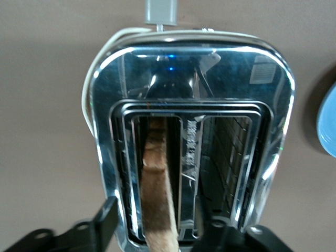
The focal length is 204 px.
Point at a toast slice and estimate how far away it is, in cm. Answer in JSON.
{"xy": [157, 205], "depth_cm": 13.6}
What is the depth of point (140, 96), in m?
0.141
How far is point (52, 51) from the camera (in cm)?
29.8
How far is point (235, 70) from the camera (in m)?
0.133
